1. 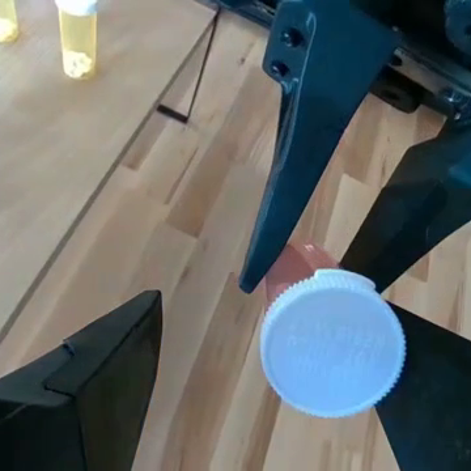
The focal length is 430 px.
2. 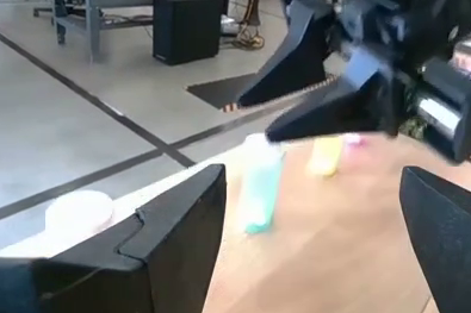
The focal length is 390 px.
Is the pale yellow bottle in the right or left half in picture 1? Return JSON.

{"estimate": "left"}

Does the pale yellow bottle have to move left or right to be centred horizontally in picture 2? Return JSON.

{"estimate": "left"}

